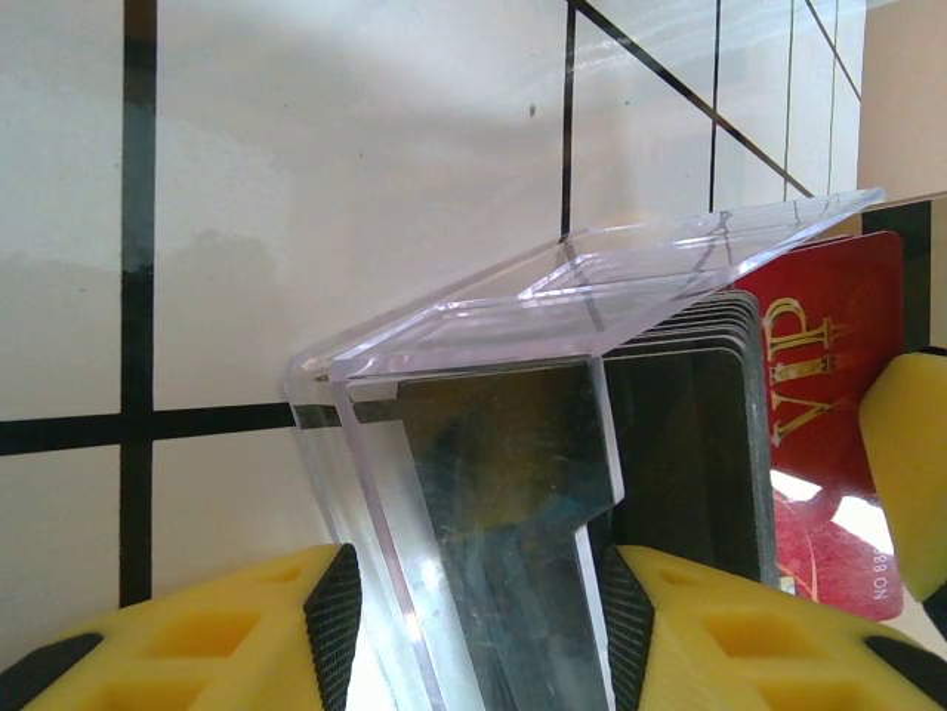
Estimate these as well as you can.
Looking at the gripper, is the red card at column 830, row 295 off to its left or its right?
right
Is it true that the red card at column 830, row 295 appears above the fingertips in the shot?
yes
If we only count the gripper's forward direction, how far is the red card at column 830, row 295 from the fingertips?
3.0cm
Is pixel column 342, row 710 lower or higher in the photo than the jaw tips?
lower
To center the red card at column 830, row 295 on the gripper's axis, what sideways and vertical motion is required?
6.3cm right; 3.6cm up
